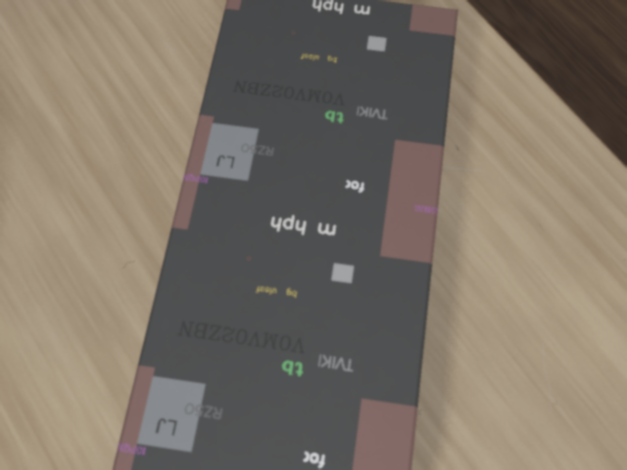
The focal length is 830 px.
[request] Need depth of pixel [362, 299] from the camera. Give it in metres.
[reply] Depth: 0.190 m.
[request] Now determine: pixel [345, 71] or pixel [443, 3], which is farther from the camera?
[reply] Pixel [443, 3] is farther.
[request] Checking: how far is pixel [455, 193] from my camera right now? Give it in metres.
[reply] Somewhere near 0.307 m.
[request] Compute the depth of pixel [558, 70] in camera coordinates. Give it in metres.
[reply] 0.847 m from the camera.
